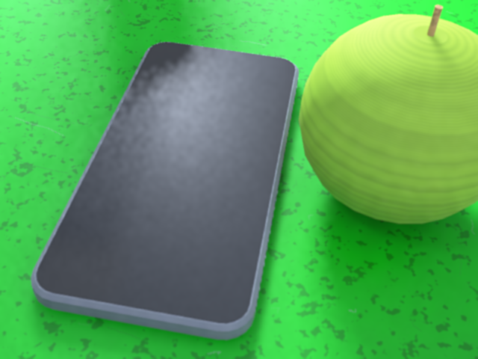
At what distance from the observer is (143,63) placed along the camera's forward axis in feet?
0.973

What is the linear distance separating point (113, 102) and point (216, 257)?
4.24 inches

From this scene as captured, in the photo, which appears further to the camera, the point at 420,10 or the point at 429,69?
the point at 420,10

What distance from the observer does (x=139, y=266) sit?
0.211m

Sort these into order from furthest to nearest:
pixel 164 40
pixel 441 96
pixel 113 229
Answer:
1. pixel 164 40
2. pixel 113 229
3. pixel 441 96

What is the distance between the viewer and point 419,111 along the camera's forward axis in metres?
0.193

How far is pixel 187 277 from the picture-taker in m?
0.209

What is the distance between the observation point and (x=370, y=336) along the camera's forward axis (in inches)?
8.11

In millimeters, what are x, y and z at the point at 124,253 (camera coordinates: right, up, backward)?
(-40, -25, -215)

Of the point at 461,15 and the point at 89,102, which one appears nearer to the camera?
the point at 89,102

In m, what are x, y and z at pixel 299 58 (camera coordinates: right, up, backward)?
(0.031, 0.062, -0.321)

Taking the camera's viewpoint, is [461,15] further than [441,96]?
Yes

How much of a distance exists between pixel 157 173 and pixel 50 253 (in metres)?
0.053

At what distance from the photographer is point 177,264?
0.213 meters

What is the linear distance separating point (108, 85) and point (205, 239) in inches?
4.42

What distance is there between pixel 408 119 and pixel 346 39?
42 millimetres

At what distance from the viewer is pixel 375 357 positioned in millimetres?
201

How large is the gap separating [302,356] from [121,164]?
0.339 feet

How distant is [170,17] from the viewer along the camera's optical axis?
344 millimetres

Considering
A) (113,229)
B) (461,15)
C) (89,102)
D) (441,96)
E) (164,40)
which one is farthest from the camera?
(461,15)

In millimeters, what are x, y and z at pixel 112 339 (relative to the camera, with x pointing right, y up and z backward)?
(-41, -52, -200)

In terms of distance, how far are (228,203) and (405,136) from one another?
0.072 meters

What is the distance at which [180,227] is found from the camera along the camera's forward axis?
0.737ft
